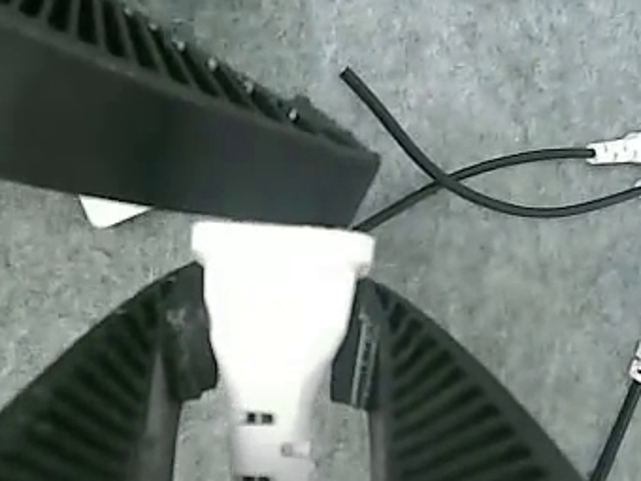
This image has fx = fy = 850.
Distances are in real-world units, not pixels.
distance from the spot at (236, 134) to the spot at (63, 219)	7 inches
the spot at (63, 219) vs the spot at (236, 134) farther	the spot at (63, 219)
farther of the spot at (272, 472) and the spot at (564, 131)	the spot at (564, 131)
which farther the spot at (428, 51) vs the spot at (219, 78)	the spot at (428, 51)
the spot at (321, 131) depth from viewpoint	4 inches
